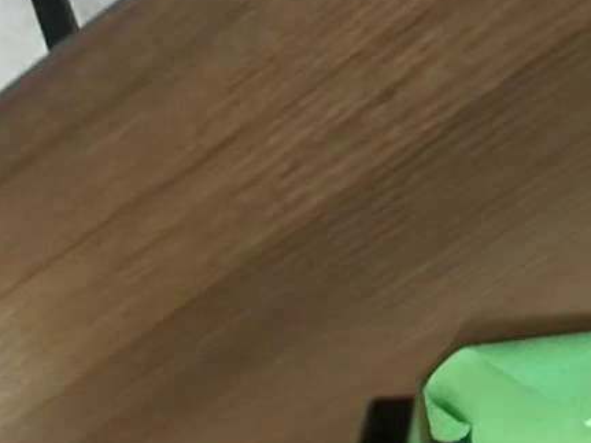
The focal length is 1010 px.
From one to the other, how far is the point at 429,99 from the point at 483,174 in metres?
0.039

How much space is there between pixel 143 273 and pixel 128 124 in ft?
0.208

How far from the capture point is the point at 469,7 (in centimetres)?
38.3

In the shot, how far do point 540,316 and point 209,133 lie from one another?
0.159 metres

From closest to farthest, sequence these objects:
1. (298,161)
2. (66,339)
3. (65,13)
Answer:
1. (298,161)
2. (66,339)
3. (65,13)

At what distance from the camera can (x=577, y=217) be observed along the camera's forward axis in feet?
1.366

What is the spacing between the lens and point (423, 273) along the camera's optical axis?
0.431 meters

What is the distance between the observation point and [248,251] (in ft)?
1.414

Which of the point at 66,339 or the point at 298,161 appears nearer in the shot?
the point at 298,161

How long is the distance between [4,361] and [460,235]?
19.8cm

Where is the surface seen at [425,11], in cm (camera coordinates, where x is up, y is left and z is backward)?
(7.9, -4.9, -38.5)

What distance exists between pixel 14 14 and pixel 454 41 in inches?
34.50

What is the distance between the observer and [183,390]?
458 millimetres

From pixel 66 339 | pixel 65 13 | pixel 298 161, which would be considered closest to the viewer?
pixel 298 161

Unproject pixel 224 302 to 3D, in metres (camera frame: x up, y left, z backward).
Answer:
(-0.034, 0.029, -0.441)

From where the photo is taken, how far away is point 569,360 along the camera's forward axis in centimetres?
43.2

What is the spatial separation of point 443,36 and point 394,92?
2.9cm

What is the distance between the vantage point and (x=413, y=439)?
14.1 cm

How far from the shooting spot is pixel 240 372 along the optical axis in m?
0.453

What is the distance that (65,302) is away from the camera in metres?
0.445

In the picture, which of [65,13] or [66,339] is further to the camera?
[65,13]

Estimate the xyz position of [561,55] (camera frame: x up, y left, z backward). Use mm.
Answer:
(65, -102, -387)
